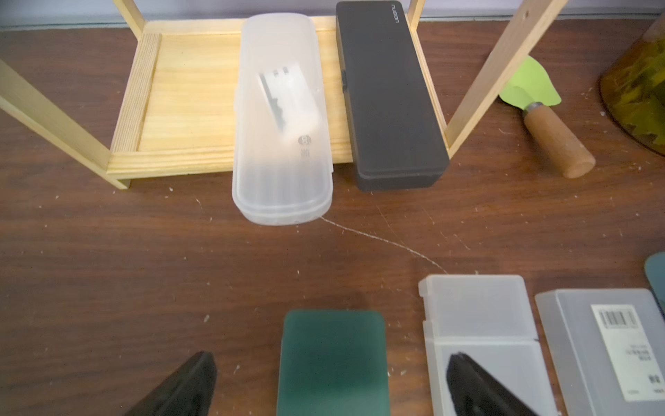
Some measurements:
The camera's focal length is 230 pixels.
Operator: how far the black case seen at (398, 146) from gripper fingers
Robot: About 14.2 centimeters
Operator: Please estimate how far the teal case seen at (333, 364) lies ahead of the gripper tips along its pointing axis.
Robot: About 3.1 centimeters
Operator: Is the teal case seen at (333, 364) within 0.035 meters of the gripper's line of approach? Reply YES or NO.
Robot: NO
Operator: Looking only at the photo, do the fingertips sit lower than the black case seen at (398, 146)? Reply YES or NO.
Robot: YES
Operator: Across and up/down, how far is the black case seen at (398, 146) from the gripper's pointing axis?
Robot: Right: 5.0 centimeters, up: 5.6 centimeters
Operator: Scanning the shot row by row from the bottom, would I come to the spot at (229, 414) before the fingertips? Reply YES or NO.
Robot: YES
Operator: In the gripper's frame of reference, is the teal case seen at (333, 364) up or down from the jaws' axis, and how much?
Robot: Down: 5.3 centimeters
